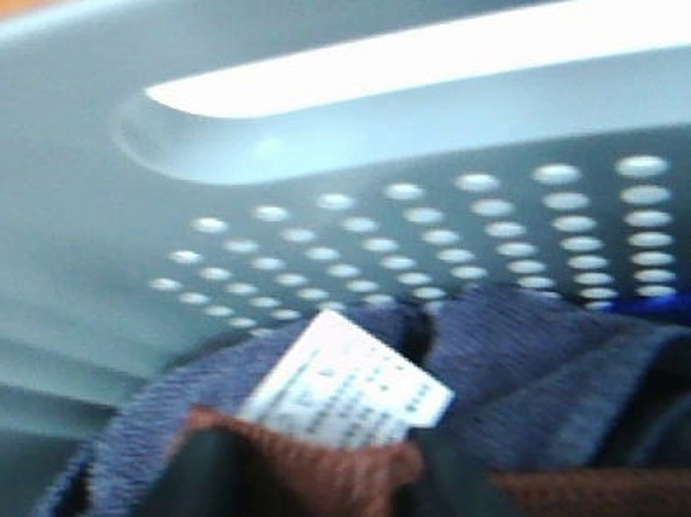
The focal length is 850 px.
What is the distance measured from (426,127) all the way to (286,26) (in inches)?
1.17

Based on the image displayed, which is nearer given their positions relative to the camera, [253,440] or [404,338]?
[253,440]

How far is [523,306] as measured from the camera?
153 millimetres

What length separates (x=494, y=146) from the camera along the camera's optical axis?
0.106 metres

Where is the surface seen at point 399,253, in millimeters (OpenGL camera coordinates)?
(9, 1, -143)

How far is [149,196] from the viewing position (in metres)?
0.117

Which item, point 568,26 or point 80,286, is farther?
point 80,286

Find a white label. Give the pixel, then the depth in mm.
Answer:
(348, 391), 129 mm

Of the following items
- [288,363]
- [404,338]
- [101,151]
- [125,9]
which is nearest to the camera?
[125,9]

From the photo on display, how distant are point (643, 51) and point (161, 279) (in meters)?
0.087

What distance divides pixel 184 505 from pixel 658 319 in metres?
0.101

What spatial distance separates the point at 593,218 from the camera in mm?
127

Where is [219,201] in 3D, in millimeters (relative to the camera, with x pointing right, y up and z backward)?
(-18, 8, -120)

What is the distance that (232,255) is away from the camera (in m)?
0.140

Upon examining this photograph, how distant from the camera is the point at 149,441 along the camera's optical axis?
0.551 ft

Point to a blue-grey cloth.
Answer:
[541,372]

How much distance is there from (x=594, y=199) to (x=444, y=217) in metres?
0.021

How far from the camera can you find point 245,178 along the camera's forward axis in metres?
0.116

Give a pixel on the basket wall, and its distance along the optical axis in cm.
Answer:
(508, 203), 12.3 cm

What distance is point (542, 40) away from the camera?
0.292 ft
